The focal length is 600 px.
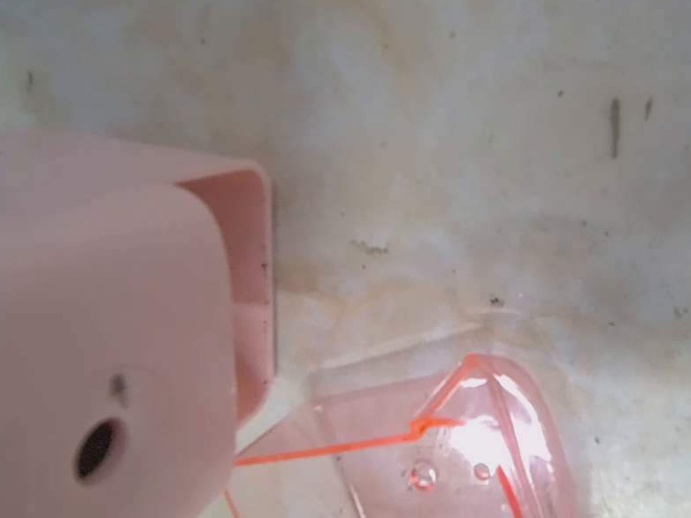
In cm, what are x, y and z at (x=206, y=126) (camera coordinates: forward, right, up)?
(14.5, -2.8, 2.8)

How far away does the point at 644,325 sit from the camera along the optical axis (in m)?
0.107

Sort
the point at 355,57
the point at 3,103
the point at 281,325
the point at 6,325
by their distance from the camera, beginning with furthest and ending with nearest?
the point at 3,103 > the point at 281,325 > the point at 355,57 > the point at 6,325

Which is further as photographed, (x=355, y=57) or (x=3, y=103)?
(x=3, y=103)

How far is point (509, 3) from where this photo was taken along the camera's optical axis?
103mm

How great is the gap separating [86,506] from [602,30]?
103 mm

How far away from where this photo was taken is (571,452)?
12.3cm

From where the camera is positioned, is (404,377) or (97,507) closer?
(97,507)

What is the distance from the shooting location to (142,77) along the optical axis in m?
0.149

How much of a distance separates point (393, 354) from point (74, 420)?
0.219 feet

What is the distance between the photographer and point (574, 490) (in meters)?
0.125

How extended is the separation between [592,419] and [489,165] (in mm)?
55

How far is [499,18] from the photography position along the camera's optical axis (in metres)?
0.105

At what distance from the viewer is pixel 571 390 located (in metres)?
0.119

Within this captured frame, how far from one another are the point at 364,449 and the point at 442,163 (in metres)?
0.070

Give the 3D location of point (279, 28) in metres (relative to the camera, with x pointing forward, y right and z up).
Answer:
(0.128, -0.012, 0.044)

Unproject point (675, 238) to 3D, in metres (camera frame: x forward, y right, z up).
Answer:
(0.100, 0.061, 0.003)

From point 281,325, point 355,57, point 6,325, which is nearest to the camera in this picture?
point 6,325

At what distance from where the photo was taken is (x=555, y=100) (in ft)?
0.341

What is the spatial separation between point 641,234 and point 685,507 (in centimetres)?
5.8

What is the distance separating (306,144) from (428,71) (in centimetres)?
3.2

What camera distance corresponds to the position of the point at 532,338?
0.394 ft

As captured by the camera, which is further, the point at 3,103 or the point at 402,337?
the point at 3,103
